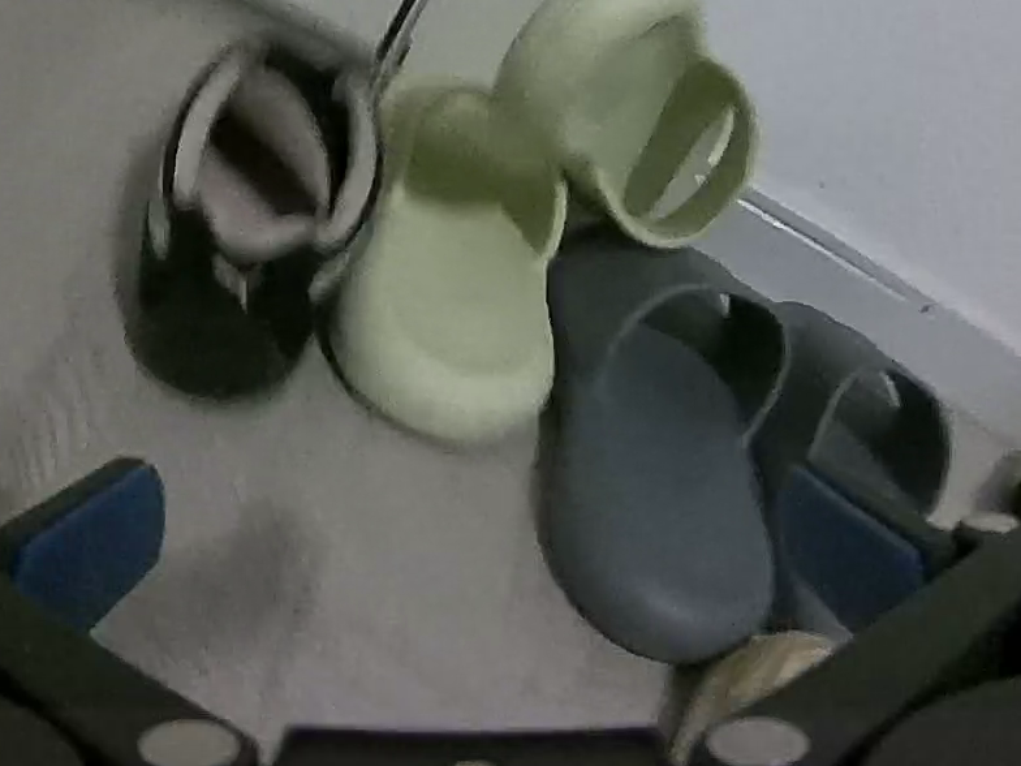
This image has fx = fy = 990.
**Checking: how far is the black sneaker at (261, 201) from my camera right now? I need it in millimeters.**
The camera is 368 millimeters from the black sneaker at (261, 201).

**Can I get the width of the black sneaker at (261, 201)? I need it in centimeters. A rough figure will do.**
I'd put it at 8 centimeters.

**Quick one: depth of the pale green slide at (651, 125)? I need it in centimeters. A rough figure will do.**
I'd estimate 50 centimeters.

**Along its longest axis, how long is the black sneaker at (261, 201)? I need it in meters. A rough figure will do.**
Probably 0.14 meters.

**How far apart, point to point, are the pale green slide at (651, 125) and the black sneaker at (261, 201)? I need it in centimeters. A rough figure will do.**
Roughly 22 centimeters in a straight line.

